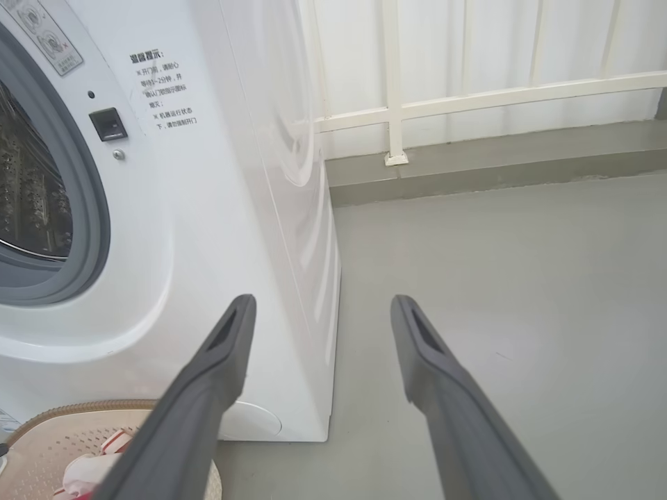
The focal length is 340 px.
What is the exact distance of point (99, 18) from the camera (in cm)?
19.9

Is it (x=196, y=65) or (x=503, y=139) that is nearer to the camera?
(x=196, y=65)

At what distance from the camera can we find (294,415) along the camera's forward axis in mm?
420

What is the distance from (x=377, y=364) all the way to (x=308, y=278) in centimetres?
25.2

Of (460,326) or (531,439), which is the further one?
(460,326)

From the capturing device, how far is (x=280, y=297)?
1.024ft

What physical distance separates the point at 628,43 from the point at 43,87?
140.7 centimetres

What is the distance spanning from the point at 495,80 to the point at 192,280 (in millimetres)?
1151

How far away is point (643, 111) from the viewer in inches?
46.34

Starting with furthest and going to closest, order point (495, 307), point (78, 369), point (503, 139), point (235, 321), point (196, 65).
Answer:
point (503, 139) → point (495, 307) → point (78, 369) → point (196, 65) → point (235, 321)

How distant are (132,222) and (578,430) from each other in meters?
0.597

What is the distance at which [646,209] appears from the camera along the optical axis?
0.855m

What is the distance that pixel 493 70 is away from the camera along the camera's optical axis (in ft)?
3.577

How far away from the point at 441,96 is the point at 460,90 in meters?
0.057

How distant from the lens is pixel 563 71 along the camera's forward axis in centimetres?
106.6

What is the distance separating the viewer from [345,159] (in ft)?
4.146

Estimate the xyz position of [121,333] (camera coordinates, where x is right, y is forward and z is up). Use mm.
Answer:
(-246, 372, -96)

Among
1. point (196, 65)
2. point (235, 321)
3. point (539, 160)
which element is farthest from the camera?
point (539, 160)

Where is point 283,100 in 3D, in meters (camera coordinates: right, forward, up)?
(-0.058, 0.393, 0.167)

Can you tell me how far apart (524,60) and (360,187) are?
60.7 centimetres

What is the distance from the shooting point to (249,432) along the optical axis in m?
0.448

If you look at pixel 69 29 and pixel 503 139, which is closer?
pixel 69 29

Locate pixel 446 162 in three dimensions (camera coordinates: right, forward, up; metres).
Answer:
(0.347, 1.111, 0.270)
